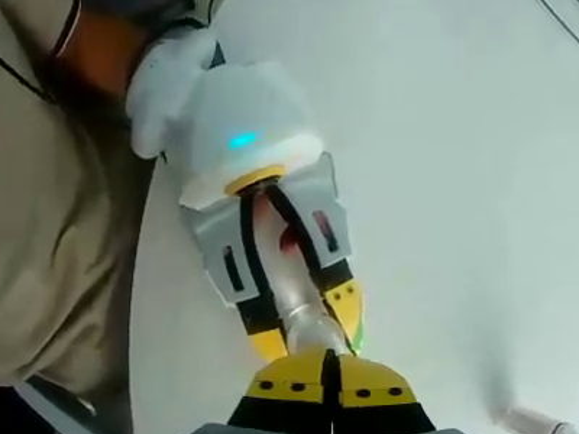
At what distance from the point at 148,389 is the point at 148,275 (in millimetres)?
96

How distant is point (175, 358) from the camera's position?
0.692 ft

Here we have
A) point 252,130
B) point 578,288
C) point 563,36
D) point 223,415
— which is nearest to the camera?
point 252,130

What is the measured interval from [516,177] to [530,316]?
0.476 ft

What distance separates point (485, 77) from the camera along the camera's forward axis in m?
0.27

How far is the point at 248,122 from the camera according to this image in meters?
0.11

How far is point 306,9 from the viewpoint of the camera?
0.908 ft

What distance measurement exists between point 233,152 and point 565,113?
436mm

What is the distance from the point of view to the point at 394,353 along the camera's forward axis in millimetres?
217

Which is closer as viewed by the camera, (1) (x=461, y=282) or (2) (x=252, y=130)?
(2) (x=252, y=130)

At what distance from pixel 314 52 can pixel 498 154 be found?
0.21 meters

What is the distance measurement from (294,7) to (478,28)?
0.793 feet

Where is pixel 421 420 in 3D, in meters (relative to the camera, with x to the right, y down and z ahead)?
(0.031, 0.053, 0.060)

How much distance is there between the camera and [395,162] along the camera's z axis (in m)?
0.25

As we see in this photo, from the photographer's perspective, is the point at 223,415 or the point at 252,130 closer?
the point at 252,130

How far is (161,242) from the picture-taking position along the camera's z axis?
228 millimetres

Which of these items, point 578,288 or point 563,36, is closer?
point 578,288

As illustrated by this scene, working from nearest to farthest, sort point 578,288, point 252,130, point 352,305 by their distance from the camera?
point 252,130, point 352,305, point 578,288

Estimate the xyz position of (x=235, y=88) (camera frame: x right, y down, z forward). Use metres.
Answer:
(-0.022, -0.049, 0.110)

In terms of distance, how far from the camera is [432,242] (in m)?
0.23

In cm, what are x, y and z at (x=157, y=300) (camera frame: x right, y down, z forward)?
(-10.5, 6.5, 21.9)

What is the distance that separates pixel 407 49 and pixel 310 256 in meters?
0.25

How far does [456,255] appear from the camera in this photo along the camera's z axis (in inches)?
9.17
